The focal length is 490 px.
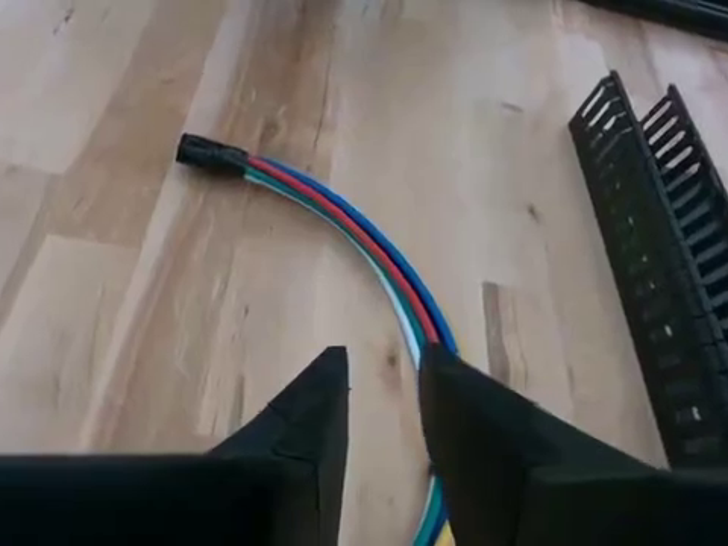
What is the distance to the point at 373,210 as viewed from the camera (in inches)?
11.18

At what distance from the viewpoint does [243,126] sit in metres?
0.29

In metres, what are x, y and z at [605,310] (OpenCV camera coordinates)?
(0.140, 0.022, 0.292)

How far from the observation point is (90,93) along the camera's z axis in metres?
0.27

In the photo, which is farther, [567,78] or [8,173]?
[567,78]

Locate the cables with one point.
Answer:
[364,241]

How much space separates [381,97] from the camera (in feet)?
1.10

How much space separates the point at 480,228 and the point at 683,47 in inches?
13.36

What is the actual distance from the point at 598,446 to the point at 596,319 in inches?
9.57

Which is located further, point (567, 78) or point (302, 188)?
point (567, 78)

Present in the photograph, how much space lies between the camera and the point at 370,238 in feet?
0.88

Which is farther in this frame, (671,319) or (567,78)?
(567,78)

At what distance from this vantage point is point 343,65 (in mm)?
341

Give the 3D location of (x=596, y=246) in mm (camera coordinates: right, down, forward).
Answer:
(145, -17, 316)

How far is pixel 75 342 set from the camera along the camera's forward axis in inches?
8.00

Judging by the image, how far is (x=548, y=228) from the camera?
1.027ft

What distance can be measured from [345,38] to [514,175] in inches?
6.17

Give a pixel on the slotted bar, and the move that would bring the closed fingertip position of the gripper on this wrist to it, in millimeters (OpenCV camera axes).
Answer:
(683,288), offset (159, -11, 150)

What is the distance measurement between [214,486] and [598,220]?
33.7cm

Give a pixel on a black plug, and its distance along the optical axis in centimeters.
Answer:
(208, 149), 26.4 centimeters
